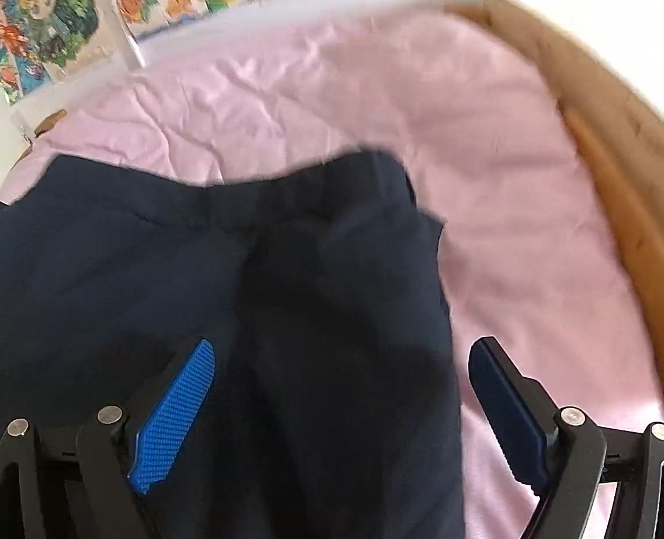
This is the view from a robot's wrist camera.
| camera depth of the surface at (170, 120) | 47.6 centimetres |
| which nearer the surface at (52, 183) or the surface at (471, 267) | the surface at (52, 183) |
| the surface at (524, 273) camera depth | 24.1 centimetres |
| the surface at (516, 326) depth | 21.7 centimetres |
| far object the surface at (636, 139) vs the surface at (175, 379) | the surface at (636, 139) |
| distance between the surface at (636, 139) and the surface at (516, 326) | 21.7 centimetres |
